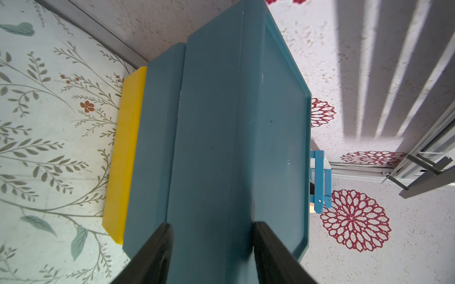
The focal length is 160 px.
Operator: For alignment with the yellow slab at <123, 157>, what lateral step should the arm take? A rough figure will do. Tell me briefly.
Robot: For the yellow slab at <123, 157>: 109 mm left.
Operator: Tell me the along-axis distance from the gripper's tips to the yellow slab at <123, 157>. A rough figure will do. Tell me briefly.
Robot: 97 mm more.
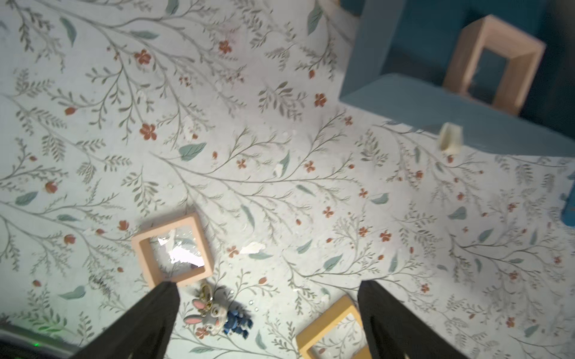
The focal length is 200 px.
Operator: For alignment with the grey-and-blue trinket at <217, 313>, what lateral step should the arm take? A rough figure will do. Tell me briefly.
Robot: For the grey-and-blue trinket at <217, 313>: 62 mm left.
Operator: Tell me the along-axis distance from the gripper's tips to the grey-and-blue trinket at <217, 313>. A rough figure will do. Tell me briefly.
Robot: 75 mm more.
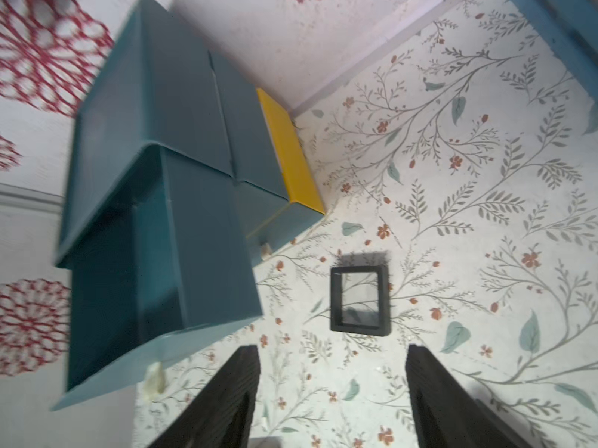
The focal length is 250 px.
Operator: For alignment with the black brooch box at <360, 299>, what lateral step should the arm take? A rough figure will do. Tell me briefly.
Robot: For the black brooch box at <360, 299>: 33 mm right.
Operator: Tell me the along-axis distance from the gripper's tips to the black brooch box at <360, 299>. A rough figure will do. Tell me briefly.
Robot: 171 mm more.
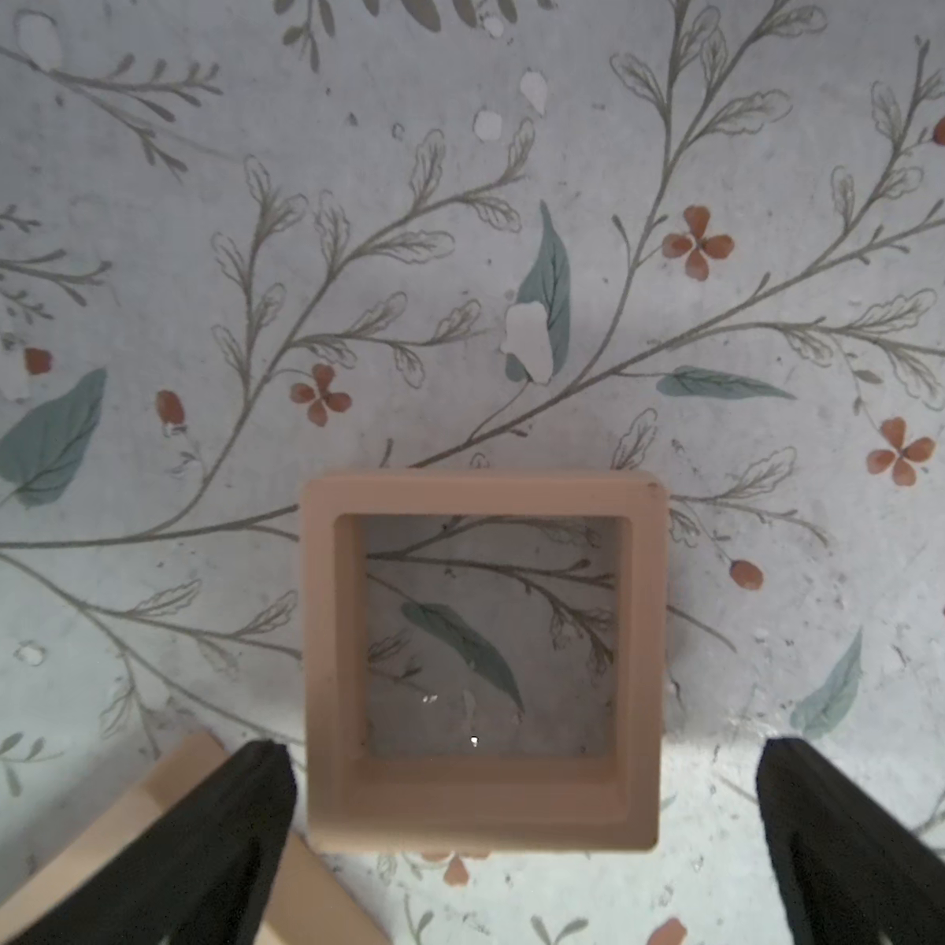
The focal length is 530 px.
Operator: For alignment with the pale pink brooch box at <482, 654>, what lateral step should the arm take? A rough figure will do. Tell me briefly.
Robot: For the pale pink brooch box: 13 mm left.
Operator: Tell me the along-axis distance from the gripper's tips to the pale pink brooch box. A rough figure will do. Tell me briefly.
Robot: 24 mm more.
